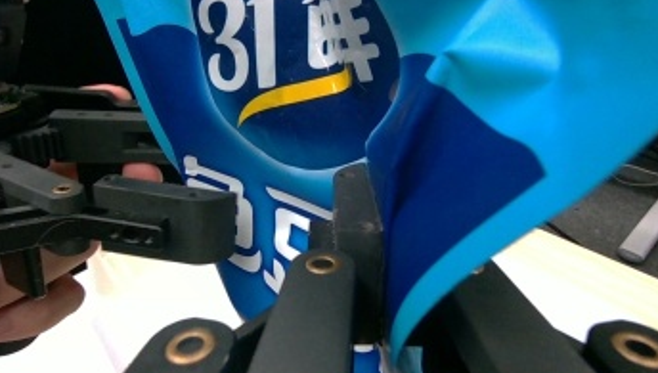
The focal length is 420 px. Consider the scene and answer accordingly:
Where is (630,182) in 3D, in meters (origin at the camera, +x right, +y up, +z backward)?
(1.157, 0.015, -1.569)

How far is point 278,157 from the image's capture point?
12.9 centimetres

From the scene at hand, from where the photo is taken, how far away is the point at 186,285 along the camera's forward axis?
45.1 cm

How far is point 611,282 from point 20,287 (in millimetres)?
490

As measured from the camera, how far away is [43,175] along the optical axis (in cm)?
12.4

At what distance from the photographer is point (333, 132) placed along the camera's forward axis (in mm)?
113

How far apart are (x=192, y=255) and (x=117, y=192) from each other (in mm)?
29

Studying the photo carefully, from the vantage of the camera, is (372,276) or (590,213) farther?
(590,213)

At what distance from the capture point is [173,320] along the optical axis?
41.5 cm

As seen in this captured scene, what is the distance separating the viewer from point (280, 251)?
14.5cm

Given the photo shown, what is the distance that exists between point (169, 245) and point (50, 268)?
8.2 centimetres

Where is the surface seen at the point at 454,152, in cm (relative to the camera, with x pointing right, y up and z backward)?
(1.8, 0.5, -6.0)

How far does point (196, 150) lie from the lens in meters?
0.14

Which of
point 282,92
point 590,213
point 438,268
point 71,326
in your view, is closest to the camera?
point 438,268

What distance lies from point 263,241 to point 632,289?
431 millimetres

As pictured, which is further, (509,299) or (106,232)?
(106,232)

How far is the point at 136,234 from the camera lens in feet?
0.40

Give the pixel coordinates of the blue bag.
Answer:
[331, 65]
